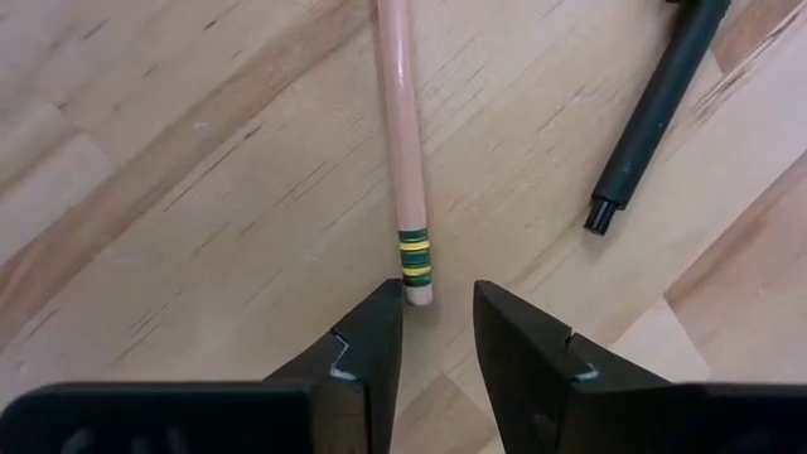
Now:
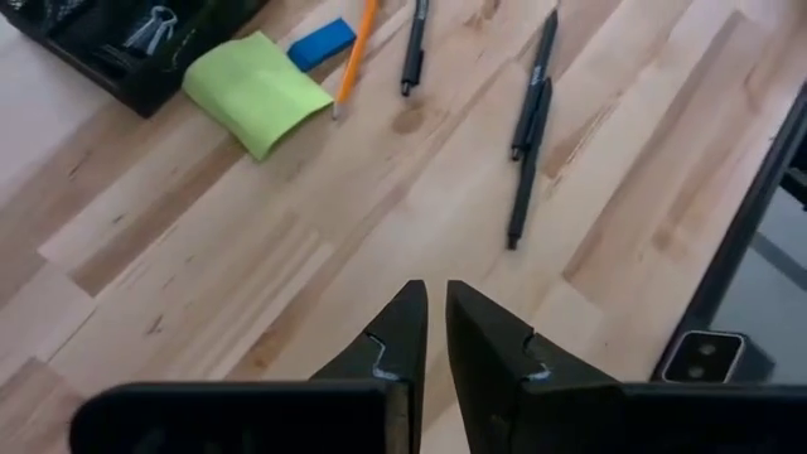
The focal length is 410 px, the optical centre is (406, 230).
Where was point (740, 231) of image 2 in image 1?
out of view
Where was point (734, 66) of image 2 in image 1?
out of view
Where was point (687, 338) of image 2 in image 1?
out of view
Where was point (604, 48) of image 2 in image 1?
out of view
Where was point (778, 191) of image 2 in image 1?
out of view
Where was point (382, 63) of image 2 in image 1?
out of view
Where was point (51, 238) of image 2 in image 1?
out of view
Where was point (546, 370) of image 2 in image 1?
on the gripper
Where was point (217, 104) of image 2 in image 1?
out of view
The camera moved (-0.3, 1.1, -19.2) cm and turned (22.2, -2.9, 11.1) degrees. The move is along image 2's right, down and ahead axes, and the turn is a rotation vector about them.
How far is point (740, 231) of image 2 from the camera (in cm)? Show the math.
Same point in image 1: out of view, so can't triangulate
Estimated depth ≈ 32.8 cm
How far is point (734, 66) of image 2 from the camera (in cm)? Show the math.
Same point in image 1: out of view, so can't triangulate
Estimated depth ≈ 37.1 cm
